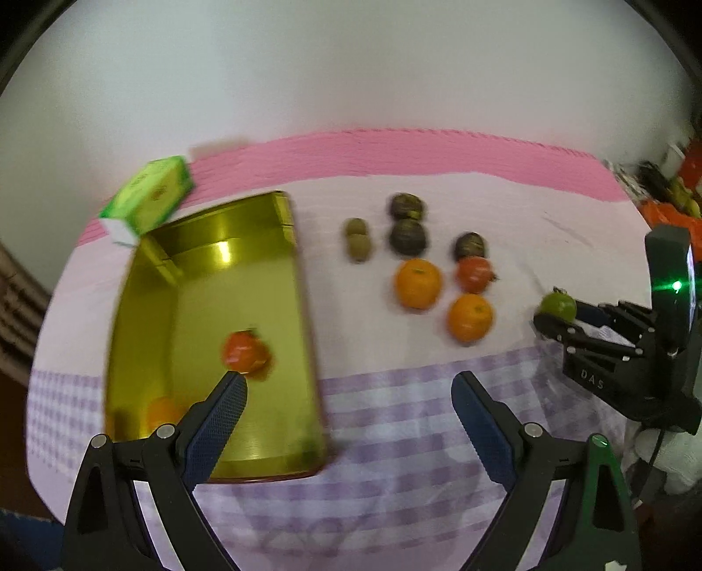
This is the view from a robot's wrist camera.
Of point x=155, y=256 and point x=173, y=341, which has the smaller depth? point x=173, y=341
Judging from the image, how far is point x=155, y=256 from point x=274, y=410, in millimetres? 216
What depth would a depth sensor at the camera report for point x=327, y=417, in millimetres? 177
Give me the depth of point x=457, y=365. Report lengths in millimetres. 191
